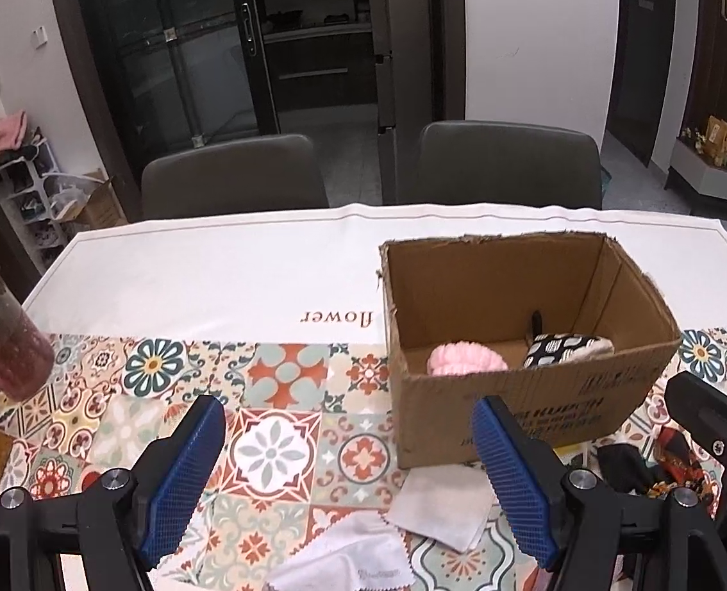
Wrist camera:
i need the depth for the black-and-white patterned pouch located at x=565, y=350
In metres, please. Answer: Approximately 0.346 metres.
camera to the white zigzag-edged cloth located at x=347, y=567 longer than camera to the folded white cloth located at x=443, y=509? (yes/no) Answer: No.
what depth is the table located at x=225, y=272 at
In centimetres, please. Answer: Approximately 57.5 centimetres.
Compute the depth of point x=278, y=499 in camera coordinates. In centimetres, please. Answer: Approximately 32.8 centimetres.
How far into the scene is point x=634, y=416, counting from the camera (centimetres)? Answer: Approximately 34.9 centimetres.
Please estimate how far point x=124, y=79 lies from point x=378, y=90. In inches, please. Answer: Approximately 44.3 inches.
